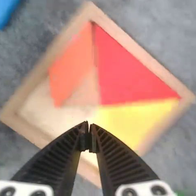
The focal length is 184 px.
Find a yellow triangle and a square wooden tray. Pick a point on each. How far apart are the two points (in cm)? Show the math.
Yellow triangle: at (136, 120), depth ≈ 16.0 cm
Square wooden tray: at (49, 63), depth ≈ 14.9 cm
Difference in the image plane ≈ 8.6 cm
Depth difference = 16.0 − 14.9 = 1.1 cm
Total distance = √(difference in the image plane² + depth difference²) = √(8.6² + 1.1²) = 8.7 cm
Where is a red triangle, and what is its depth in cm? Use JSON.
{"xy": [128, 73], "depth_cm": 15.2}
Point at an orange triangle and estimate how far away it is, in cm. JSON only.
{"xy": [72, 69], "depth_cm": 14.9}
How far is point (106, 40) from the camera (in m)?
0.146
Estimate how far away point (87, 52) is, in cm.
14.7
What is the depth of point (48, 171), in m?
0.083
